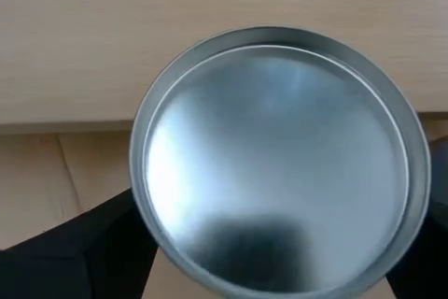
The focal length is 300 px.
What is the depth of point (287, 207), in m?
0.073
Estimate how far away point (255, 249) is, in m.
0.069
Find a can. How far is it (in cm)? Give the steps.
Pixel: (279, 157)
Opposite edges: (130, 162), (429, 162)
Span in the image = 429 - 130 = 299 px
True span ≈ 7.4 cm
Distance from the camera = focal length · true span / span in the image = 300 · 7.4 / 299 = 7.4 cm
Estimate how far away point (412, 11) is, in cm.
16.5
